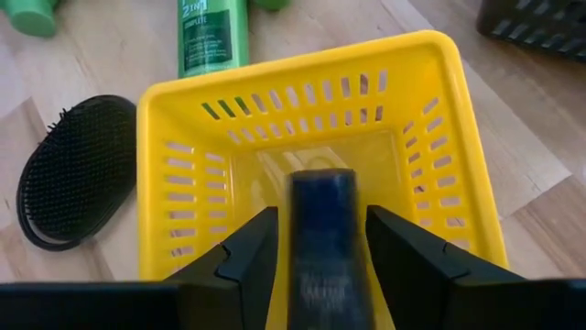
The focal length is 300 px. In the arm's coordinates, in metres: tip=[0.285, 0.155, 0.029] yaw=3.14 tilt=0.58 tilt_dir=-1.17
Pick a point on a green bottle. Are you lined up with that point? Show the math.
Green bottle: at (211, 37)
Where the gripper would land: (327, 215)
Gap right in the picture ≈ -0.061 m
Gap up in the picture ≈ 0.089 m
Picture right, in the arm's axes = (cos(yaw), sin(yaw)) = (cos(3.14), sin(3.14)) = (-1.000, 0.002)
Picture up, in the arm's axes = (-sin(yaw), cos(yaw)) = (-0.002, -1.000)
Move = gap right × picture right + gap up × picture up = -0.061 × (-1.000, 0.002) + 0.089 × (-0.002, -1.000) = (0.061, -0.089) m
Target = tip + move = (0.285, 0.155) + (0.061, -0.089) = (0.346, 0.066) m
Length of the move = √(0.061² + (-0.089)²) = 0.108 m
Lined up (within 0.02 m)? 0.108 ≥ 0.02, so no
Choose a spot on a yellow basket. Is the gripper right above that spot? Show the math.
Yellow basket: at (315, 137)
Where the gripper would land: (327, 215)
Gap right in the picture ≈ -0.011 m
Gap up in the picture ≈ 0.039 m
Picture right, in the arm's axes = (cos(yaw), sin(yaw)) = (cos(3.14), sin(3.14)) = (-1.000, 0.002)
Picture up, in the arm's axes = (-sin(yaw), cos(yaw)) = (-0.002, -1.000)
Move = gap right × picture right + gap up × picture up = -0.011 × (-1.000, 0.002) + 0.039 × (-0.002, -1.000) = (0.011, -0.039) m
Target = tip + move = (0.285, 0.155) + (0.011, -0.039) = (0.296, 0.116) m
Length of the move = √(0.011² + (-0.039)²) = 0.041 m
Lined up (within 0.02 m)? 0.041 ≥ 0.02, so no
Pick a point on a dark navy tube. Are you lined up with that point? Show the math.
Dark navy tube: at (322, 247)
Where the gripper would land: (327, 215)
Gap right in the picture ≈ -0.002 m
Gap up in the picture ≈ -0.011 m
Picture right, in the arm's axes = (cos(yaw), sin(yaw)) = (cos(3.14), sin(3.14)) = (-1.000, 0.002)
Picture up, in the arm's axes = (-sin(yaw), cos(yaw)) = (-0.002, -1.000)
Move = gap right × picture right + gap up × picture up = -0.002 × (-1.000, 0.002) + (-0.011) × (-0.002, -1.000) = (0.002, 0.011) m
Target = tip + move = (0.285, 0.155) + (0.002, 0.011) = (0.287, 0.166) m
Length of the move = √(0.002² + 0.011²) = 0.011 m
Lined up (within 0.02 m)? 0.011 < 0.02, so yes
